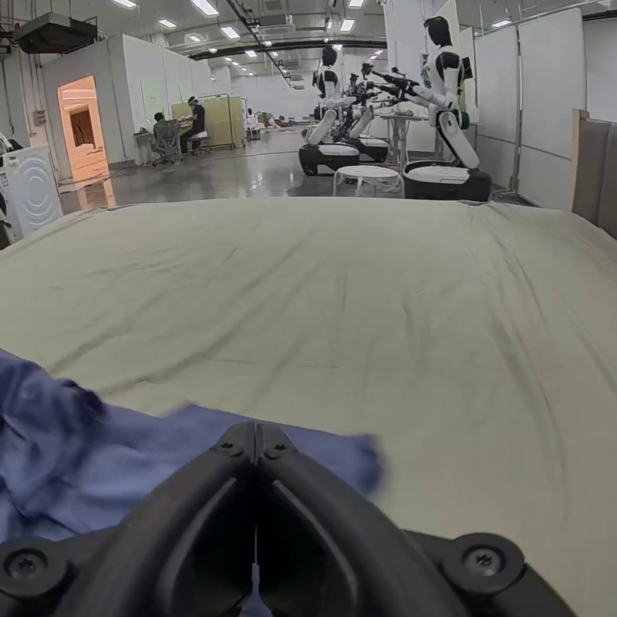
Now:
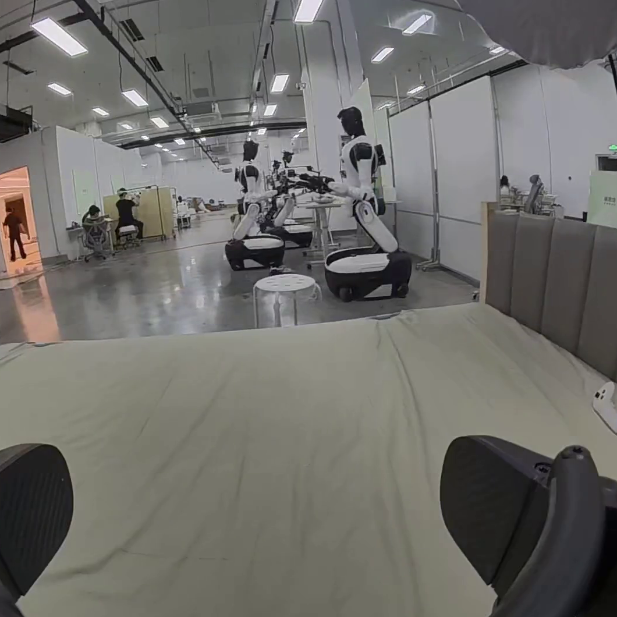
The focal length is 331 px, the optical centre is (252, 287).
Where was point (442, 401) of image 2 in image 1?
[542, 267]
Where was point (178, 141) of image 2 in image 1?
[249, 53]
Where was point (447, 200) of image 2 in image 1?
[531, 130]
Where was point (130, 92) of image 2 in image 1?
[200, 0]
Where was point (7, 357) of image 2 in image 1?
[82, 217]
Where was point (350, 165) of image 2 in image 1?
[436, 73]
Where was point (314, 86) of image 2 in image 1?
[395, 2]
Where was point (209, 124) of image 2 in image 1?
[282, 36]
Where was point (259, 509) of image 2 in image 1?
[369, 322]
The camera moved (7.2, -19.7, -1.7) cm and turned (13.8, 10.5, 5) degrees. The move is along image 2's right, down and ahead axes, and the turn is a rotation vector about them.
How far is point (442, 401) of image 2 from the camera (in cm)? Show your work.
Match in image 1: (542, 267)
Lens distortion: too large to triangulate
Depth by eye ≈ 60.0 cm
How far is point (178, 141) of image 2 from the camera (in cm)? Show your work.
Match in image 1: (249, 53)
Lens distortion: too large to triangulate
Depth by eye ≈ 776.9 cm
